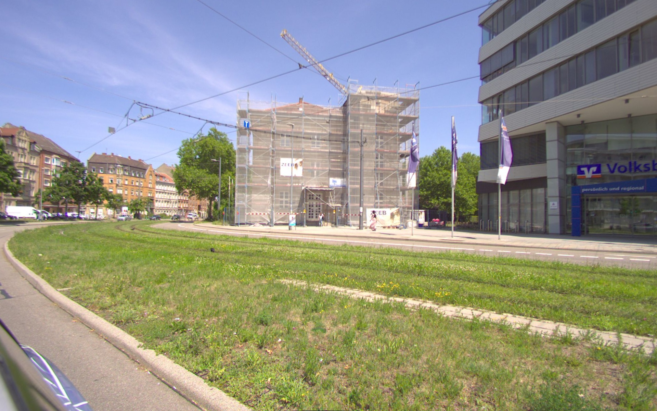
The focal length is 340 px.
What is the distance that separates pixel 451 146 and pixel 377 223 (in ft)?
31.4

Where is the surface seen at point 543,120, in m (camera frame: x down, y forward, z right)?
(-6.03, 25.13, 16.22)

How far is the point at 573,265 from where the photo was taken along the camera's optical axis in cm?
952

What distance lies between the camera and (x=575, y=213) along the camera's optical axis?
78.7 feet

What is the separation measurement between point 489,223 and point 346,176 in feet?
51.0

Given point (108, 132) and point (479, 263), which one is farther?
point (108, 132)

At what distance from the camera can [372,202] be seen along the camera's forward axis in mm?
39287

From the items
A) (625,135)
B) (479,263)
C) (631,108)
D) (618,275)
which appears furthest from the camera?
(625,135)

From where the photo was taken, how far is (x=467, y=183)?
6317cm

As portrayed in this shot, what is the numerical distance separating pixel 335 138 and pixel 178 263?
1307 inches

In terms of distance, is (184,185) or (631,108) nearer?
(631,108)

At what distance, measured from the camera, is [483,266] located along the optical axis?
8787 millimetres

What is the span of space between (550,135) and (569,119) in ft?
4.95

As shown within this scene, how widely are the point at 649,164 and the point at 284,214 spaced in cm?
3123

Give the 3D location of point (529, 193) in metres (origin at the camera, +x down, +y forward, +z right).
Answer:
(-0.93, 30.48, 18.36)

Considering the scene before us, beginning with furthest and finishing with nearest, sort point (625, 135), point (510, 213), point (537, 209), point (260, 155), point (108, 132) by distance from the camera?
point (260, 155)
point (510, 213)
point (537, 209)
point (625, 135)
point (108, 132)

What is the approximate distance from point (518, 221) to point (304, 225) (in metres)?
20.1

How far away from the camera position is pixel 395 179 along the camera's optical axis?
3994 cm

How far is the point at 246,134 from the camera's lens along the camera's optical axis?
37.3m

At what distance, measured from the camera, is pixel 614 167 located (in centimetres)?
2451

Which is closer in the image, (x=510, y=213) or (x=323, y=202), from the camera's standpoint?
(x=510, y=213)

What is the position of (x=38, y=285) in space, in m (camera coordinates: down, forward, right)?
(1.53, 6.62, -5.53)

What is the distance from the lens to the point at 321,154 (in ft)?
131
